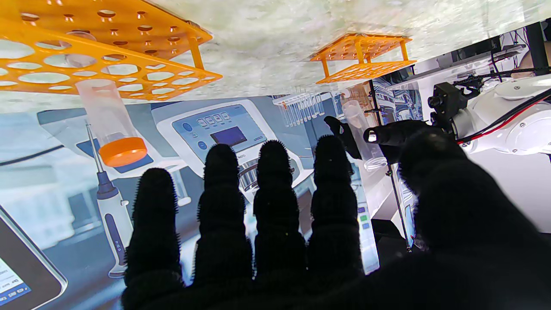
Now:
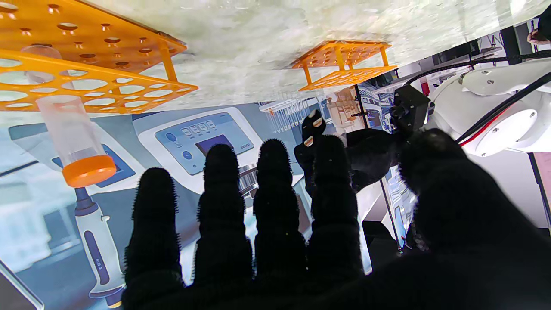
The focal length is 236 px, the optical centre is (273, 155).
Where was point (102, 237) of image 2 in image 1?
[121, 220]
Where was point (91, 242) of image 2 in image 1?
[111, 225]
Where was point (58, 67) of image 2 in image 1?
[101, 51]
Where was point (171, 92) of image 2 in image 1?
[197, 80]
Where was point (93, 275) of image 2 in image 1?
[112, 256]
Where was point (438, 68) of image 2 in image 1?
[456, 65]
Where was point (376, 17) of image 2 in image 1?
[399, 10]
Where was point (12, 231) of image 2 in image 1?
[39, 211]
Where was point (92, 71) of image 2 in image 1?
[130, 56]
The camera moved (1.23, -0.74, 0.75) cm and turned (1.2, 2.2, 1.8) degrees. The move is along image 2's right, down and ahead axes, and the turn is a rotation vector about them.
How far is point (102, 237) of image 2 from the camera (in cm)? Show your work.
In image 1: (121, 220)
Lens distortion: small
Without the rotation = (121, 220) rotated by (-1.2, -2.2, -1.8) degrees = (109, 232)
Disparity in x = 109 − 102 = 7 px, too small to triangulate
Depth by eye ≈ 52.5 cm
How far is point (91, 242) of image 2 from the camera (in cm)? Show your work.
In image 1: (111, 225)
Lens distortion: small
Without the rotation = (111, 225) rotated by (-1.2, -2.2, -1.8) degrees = (99, 238)
Disparity in x = 99 − 91 = 8 px, too small to triangulate
Depth by eye ≈ 50.8 cm
